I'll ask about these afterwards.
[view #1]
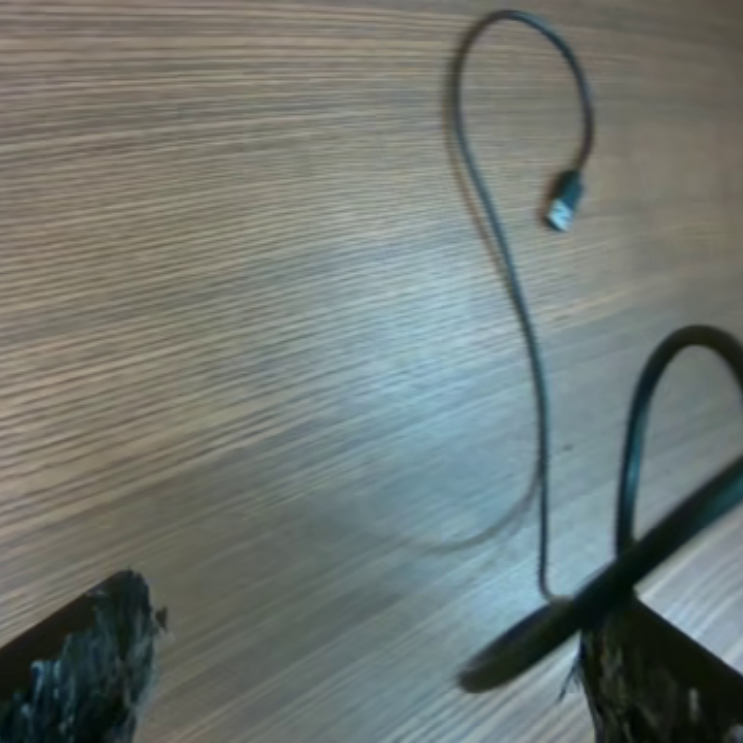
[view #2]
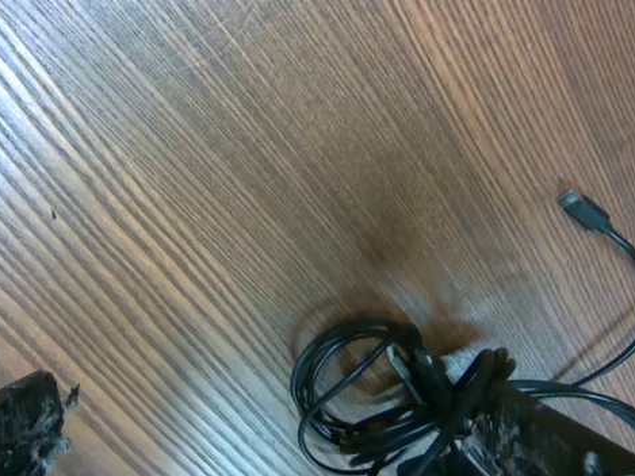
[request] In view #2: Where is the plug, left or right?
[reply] right
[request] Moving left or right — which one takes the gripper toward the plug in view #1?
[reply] right
